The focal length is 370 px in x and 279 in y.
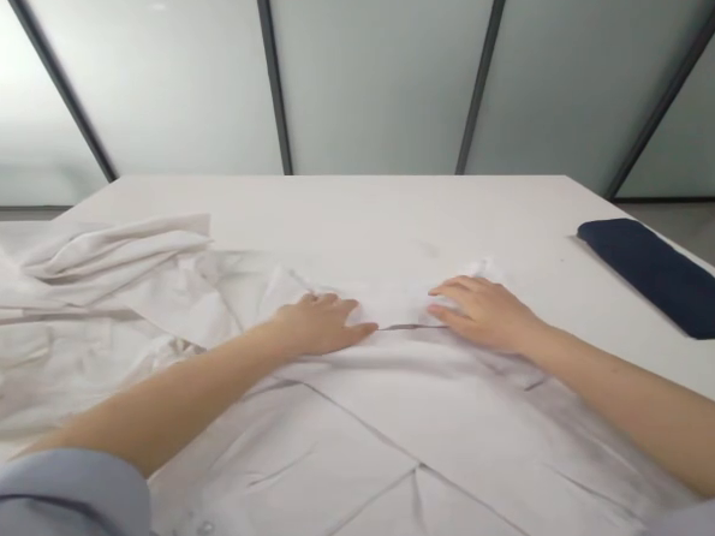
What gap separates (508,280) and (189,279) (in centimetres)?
45.4

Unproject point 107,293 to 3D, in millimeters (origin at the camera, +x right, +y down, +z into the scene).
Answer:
(-297, 39, 454)

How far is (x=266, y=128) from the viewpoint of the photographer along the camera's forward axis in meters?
1.91

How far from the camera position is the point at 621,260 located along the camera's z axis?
622mm

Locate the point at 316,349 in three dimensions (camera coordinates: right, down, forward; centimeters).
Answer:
(-4.0, 10.8, 38.3)

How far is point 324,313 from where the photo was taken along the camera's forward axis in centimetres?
42.7

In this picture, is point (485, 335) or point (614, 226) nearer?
point (485, 335)

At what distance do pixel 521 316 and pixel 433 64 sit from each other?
186.3 centimetres

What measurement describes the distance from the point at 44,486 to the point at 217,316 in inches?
10.38

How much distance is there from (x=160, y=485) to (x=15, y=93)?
8.340 ft

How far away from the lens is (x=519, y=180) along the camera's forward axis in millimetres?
983

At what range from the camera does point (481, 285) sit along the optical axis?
0.44 meters

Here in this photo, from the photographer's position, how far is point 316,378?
41.7cm

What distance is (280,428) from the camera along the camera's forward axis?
37.0 cm

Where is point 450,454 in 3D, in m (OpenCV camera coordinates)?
(0.082, 0.218, 0.343)

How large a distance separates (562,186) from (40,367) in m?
1.11

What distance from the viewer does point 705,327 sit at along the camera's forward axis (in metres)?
0.49

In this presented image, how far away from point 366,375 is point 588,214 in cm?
69.5

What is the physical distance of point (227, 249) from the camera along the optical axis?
667mm
